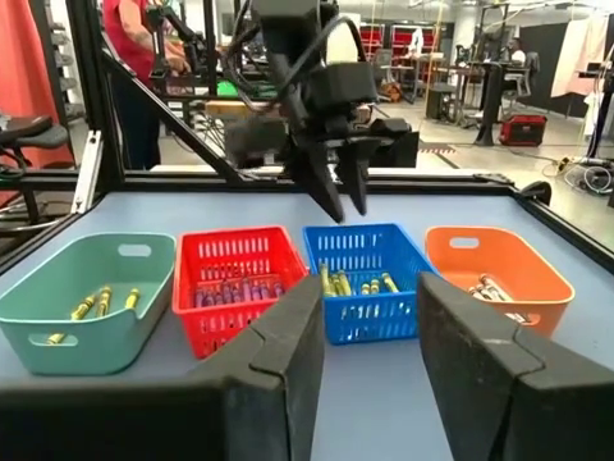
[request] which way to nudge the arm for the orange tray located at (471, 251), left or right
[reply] right
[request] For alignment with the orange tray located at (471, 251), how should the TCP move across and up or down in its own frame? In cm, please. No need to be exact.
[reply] 15 cm to the right; 13 cm down
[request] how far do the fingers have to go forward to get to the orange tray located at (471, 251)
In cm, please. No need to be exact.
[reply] 34 cm
